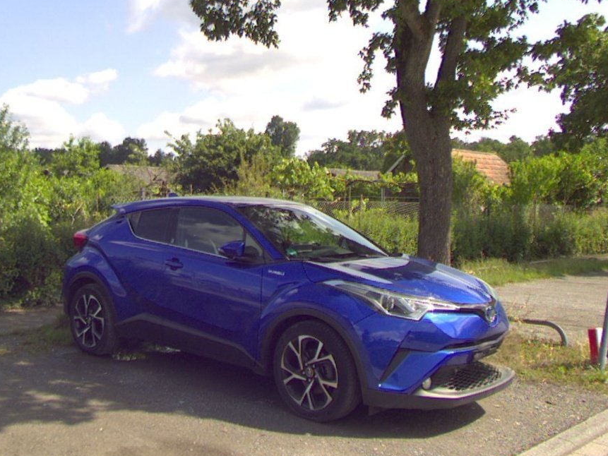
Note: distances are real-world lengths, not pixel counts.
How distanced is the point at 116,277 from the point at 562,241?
62.5 ft

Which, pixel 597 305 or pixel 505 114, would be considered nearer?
pixel 505 114

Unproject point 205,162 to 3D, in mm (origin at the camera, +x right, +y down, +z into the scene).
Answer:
(-3948, -2526, 27715)

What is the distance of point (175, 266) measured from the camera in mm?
5824

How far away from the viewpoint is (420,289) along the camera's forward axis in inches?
198

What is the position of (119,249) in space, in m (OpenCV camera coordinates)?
(-1.71, 0.20, 6.36)

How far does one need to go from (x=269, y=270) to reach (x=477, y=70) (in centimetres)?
324

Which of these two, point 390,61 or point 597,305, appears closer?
point 390,61

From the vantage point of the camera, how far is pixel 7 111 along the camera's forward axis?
504 inches

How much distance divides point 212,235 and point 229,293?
3.71ft

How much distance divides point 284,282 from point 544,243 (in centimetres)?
1860

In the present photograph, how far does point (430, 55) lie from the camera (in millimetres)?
8016

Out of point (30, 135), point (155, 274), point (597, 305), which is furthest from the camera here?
point (30, 135)

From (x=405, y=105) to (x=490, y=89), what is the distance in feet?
4.77

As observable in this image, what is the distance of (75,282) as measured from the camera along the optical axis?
671 centimetres

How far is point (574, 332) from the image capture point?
9165mm

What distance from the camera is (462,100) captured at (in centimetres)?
852

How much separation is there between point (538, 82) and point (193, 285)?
4.35 m

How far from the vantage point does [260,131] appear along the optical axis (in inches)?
1078

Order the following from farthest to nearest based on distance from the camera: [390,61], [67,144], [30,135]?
[67,144] > [30,135] > [390,61]

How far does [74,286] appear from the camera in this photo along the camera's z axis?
6.79 metres

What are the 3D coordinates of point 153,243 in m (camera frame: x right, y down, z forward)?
(-1.34, 0.14, 6.13)

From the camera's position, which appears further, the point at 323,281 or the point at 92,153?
the point at 92,153
